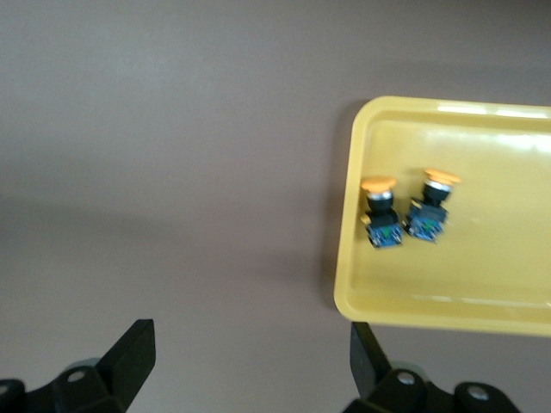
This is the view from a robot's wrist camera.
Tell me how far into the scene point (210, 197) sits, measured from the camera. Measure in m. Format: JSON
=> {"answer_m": 0.406}
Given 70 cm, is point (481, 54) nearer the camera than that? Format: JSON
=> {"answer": true}
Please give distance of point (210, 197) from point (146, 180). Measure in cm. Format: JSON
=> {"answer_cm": 8.0}
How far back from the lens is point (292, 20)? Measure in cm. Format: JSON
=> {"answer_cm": 36.0}
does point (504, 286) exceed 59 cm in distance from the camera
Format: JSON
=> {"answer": false}
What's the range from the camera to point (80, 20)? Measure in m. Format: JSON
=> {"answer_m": 0.366}
